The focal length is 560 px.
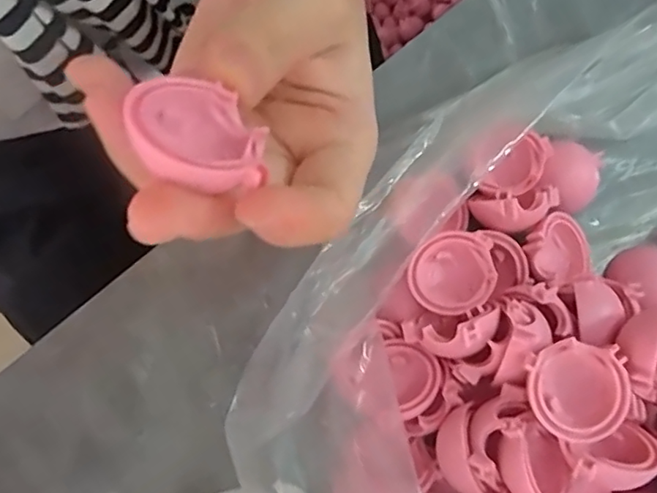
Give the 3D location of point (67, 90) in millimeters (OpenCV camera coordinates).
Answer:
(-120, -72, 271)

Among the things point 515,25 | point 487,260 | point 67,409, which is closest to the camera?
point 487,260

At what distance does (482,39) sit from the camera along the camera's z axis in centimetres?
23.7

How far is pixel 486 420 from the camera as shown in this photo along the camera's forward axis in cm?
16.4

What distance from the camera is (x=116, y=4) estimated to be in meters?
0.249

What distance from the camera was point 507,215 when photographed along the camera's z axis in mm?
190

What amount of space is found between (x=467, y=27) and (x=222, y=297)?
5.98 inches

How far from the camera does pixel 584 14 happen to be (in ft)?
0.763

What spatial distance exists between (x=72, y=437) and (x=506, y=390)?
0.509ft

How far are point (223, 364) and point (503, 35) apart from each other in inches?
6.95

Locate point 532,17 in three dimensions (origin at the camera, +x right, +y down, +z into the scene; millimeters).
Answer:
(86, -96, 235)

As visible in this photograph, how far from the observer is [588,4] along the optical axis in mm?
234

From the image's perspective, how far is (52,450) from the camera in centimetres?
20.5

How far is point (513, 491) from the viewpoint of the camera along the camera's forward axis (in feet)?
0.535

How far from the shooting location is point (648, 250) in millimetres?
205

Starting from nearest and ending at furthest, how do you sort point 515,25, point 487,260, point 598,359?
point 598,359 → point 487,260 → point 515,25

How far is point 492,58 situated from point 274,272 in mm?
128

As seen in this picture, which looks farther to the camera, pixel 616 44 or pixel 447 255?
pixel 616 44

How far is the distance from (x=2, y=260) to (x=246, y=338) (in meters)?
0.253

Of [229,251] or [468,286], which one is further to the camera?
[229,251]

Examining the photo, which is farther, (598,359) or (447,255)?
(447,255)

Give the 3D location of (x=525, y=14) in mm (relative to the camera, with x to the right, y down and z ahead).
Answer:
(83, -97, 236)

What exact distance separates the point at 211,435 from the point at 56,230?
0.244 meters
